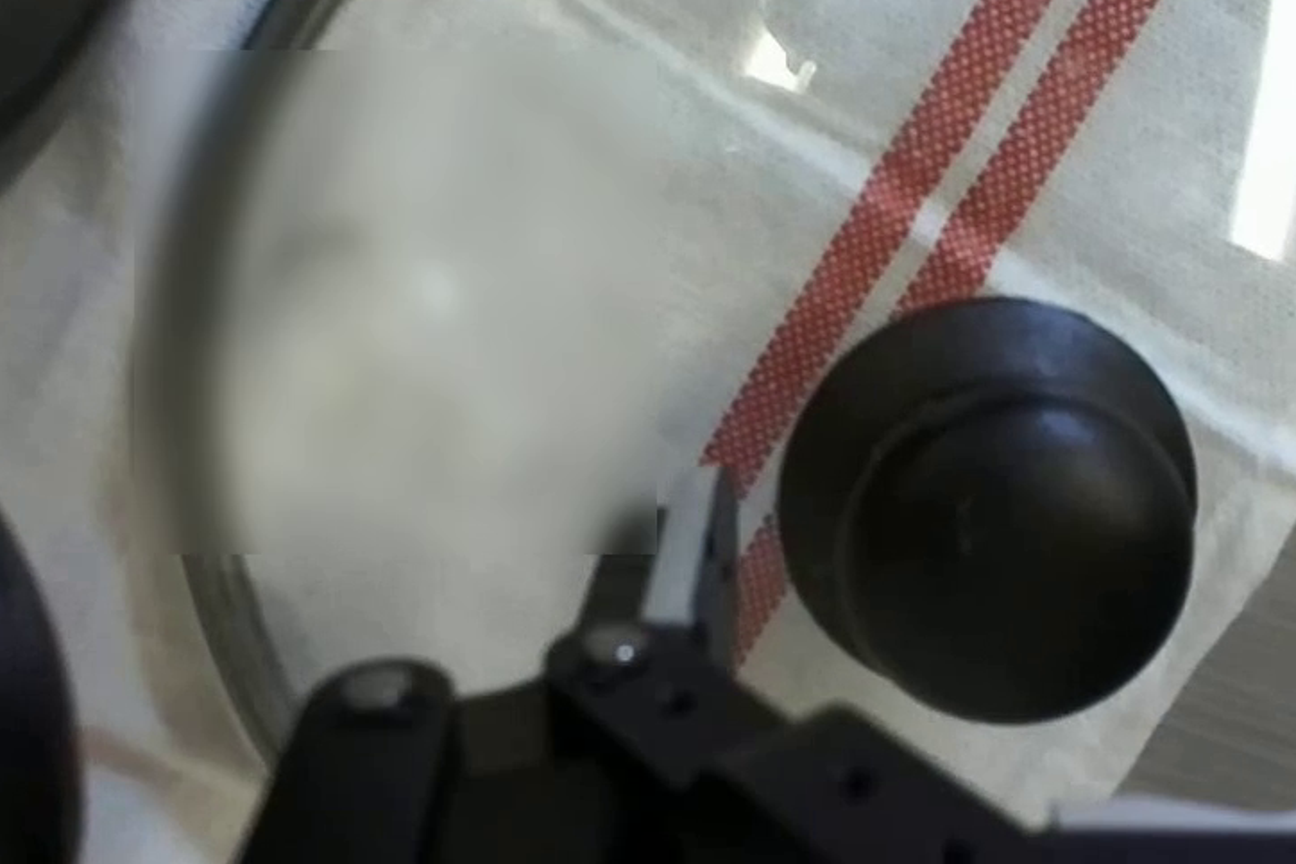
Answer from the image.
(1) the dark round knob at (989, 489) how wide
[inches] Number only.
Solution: 2.3
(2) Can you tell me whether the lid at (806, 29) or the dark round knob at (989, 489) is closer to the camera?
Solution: dark round knob
